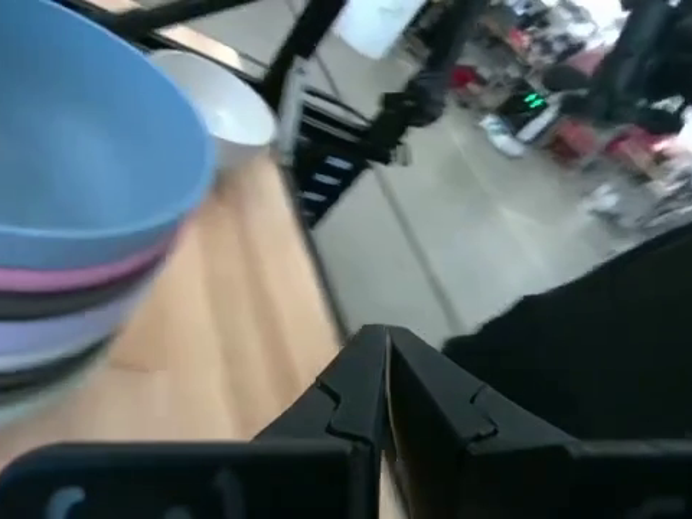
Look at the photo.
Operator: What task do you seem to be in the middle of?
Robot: Probably stacking or sorting bowls
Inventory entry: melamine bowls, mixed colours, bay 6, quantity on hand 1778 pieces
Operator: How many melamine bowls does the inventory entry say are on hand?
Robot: 1778 pieces
Operator: Tell me the depth offset from the surface at (54,375) to the surface at (427,313).
Robot: About 83.0 inches.
Operator: Which one's further back, the white bowl located at (216,101) or the surface at (97,173)?
Robot: The white bowl located at (216,101).
Operator: dist the surface at (526,431) to the surface at (427,313)?
Robot: About 90.9 inches.
Operator: If you measured straight from the surface at (97,173) to the white bowl located at (216,101) with a ruler, what would you get?
Robot: About 13.1 inches.
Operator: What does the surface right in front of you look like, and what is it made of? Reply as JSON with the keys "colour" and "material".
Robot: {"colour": "light brown", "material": "wood"}
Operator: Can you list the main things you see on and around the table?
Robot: Stacked bowls, a white bowl, black frame, background clutter
